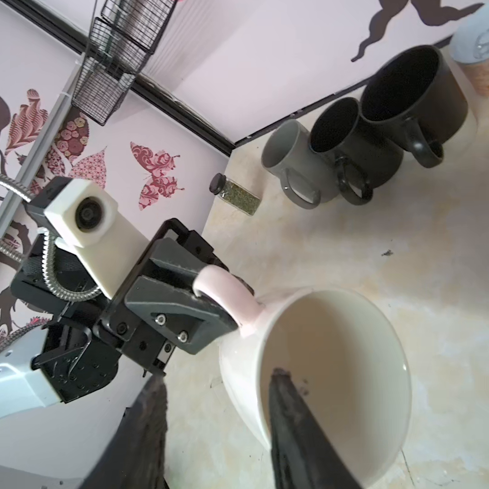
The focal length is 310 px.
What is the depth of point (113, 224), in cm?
22.0
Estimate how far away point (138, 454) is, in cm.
6.5
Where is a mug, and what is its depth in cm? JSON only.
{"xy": [305, 174], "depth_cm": 44.3}
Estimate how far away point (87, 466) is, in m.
0.73
